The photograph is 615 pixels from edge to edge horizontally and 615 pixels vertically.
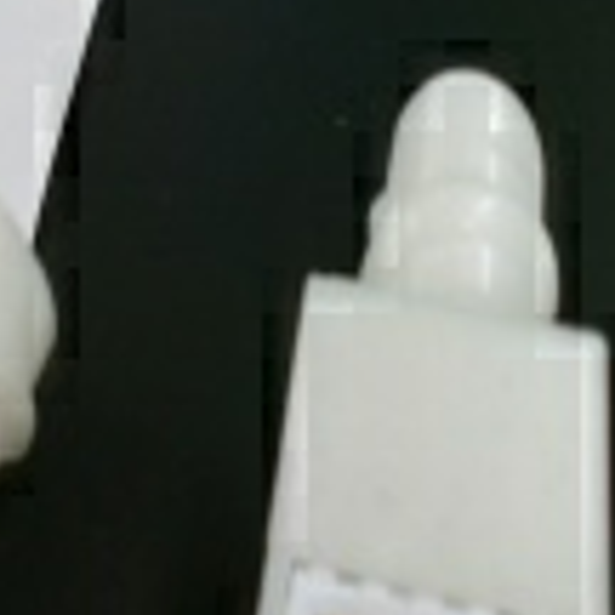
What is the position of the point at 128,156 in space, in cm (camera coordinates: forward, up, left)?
(14.4, 1.4, 2.8)

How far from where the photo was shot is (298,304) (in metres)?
0.13

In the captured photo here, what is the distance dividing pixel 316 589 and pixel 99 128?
81mm

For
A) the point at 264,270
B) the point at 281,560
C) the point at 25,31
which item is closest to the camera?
the point at 281,560

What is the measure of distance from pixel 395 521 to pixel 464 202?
1.11 inches

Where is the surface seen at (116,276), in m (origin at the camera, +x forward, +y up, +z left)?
(0.136, 0.003, 0.028)

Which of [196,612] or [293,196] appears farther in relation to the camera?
[293,196]

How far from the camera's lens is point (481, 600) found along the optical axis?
7.9 centimetres

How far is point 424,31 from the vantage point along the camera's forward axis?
15.2 cm

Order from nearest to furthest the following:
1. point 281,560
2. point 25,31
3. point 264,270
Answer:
1. point 281,560
2. point 264,270
3. point 25,31

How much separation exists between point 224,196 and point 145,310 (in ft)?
0.05

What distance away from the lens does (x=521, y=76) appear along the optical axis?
0.15 meters

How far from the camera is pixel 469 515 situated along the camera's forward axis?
3.24 inches

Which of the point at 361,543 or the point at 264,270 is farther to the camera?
the point at 264,270

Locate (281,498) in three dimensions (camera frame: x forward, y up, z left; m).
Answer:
(0.084, -0.010, 0.002)

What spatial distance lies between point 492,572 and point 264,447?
49 millimetres

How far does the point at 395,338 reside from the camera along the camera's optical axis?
0.09 m

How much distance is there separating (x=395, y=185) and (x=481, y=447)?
0.03m

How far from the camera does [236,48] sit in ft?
0.50

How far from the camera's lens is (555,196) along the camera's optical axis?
0.14 m

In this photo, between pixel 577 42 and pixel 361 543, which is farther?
pixel 577 42

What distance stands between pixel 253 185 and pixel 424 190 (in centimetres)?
4.2

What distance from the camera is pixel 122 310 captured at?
0.437 ft
